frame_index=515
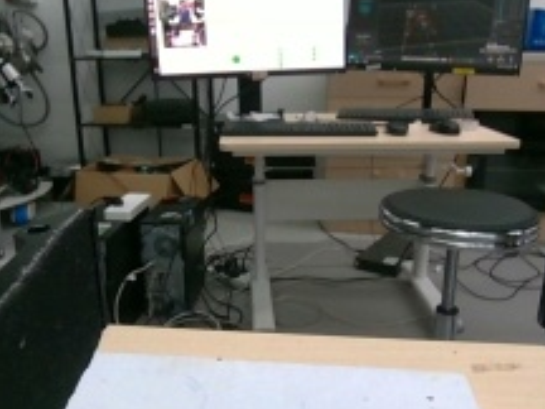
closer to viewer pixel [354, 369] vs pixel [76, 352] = pixel [76, 352]
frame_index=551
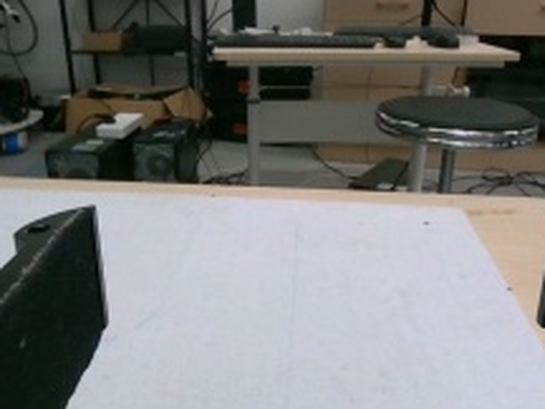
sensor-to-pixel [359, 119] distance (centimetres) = 192.9
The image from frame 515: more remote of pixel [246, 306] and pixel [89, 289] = pixel [246, 306]
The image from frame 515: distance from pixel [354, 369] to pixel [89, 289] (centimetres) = 37.3
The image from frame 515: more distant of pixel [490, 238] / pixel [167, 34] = pixel [167, 34]
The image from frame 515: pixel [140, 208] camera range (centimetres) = 181.1
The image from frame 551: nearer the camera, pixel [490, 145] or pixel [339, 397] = pixel [339, 397]
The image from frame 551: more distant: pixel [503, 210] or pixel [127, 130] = pixel [127, 130]
